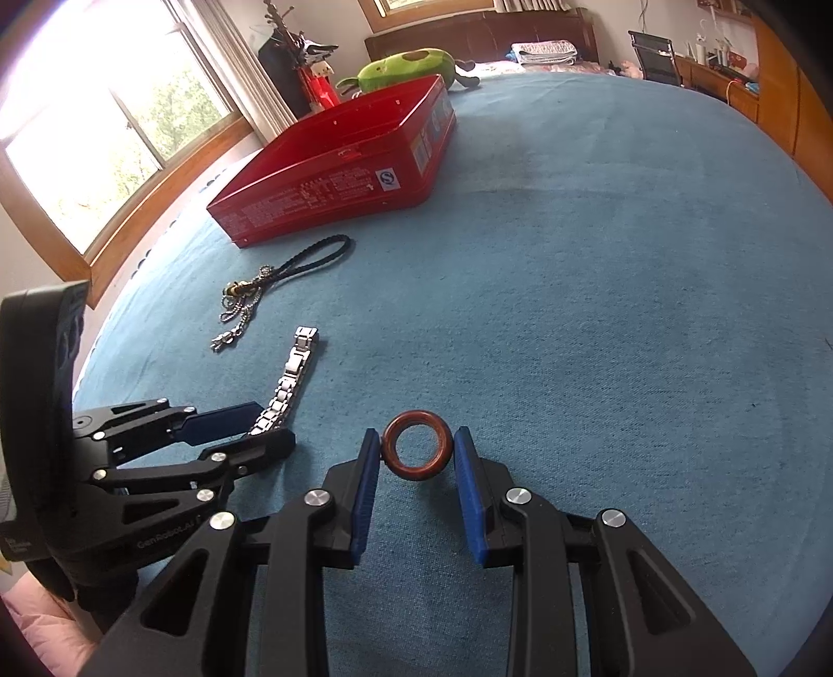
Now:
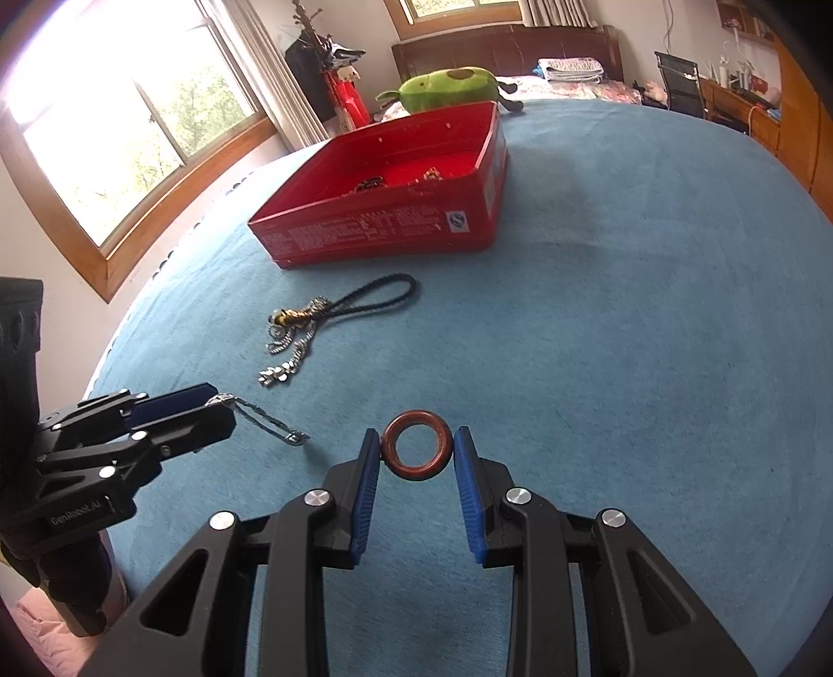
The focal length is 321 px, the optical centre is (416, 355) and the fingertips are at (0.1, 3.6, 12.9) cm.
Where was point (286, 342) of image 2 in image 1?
[236, 310]
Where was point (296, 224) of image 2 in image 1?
[247, 202]
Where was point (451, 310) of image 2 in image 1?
[380, 258]
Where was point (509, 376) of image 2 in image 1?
[429, 310]
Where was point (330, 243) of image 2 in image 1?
[279, 216]
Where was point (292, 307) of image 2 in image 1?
[245, 279]
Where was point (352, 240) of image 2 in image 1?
[297, 211]
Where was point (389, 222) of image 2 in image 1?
[327, 188]
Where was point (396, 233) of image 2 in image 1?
[334, 198]
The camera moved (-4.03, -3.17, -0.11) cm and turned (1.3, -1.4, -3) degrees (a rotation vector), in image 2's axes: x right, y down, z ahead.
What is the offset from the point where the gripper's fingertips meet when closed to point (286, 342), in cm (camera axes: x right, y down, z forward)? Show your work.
In image 1: (236, 310)
Lens distortion: too large to triangulate
Depth ~ 25.5 cm
Right of the camera ~ -10.9 cm
Down from the camera ~ -1.1 cm
Offset = (right, down, depth) - fingertips = (-10.9, -1.1, 25.5) - (0.1, 3.6, 12.9) = (-11.0, -4.7, 12.6) cm
Between the fingers? no
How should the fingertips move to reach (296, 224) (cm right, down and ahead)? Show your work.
In image 1: (247, 202)
Lens distortion: too large to triangulate
Depth ~ 26.8 cm
Right of the camera ~ -11.2 cm
Down from the camera ~ -12.3 cm
Offset = (right, down, depth) - fingertips = (-11.2, -12.3, 26.8) - (0.1, 3.6, 12.9) = (-11.3, -15.9, 13.9) cm
Between the fingers? no
